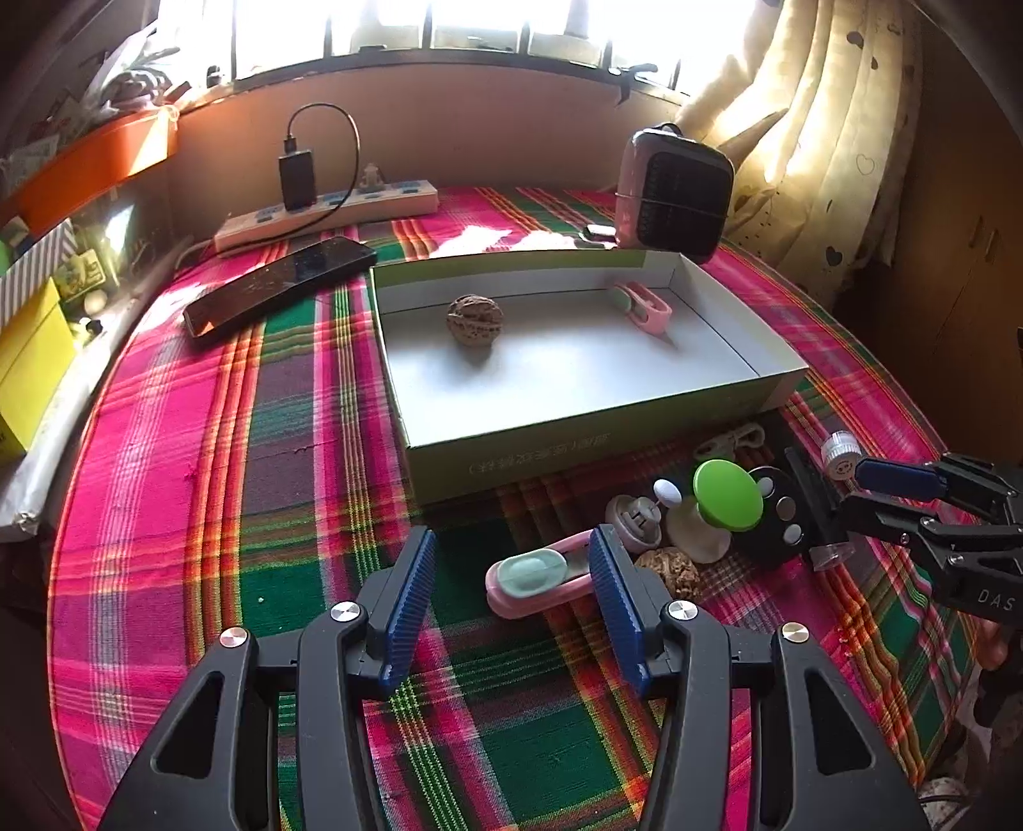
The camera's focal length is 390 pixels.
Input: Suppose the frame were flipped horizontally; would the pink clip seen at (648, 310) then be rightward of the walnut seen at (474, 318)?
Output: no
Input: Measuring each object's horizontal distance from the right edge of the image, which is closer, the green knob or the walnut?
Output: the green knob
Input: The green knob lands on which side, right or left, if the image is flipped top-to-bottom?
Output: right
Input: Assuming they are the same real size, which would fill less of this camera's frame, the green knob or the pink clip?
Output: the pink clip
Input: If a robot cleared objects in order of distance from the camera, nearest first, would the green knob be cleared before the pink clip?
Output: yes
